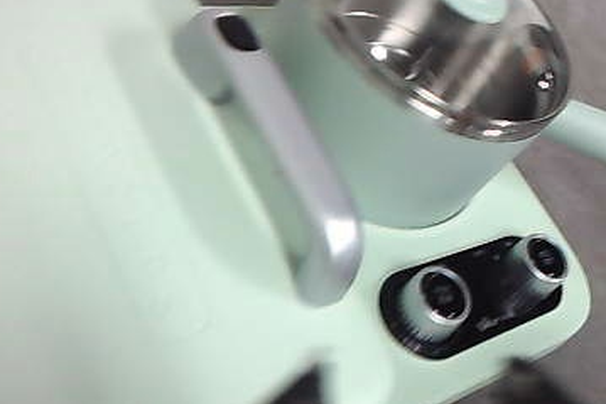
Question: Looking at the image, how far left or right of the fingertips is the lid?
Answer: 0.3 centimetres to the right

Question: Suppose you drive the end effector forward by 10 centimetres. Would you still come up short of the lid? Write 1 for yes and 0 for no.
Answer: 1

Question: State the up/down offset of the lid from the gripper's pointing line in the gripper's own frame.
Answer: 2.8 centimetres up

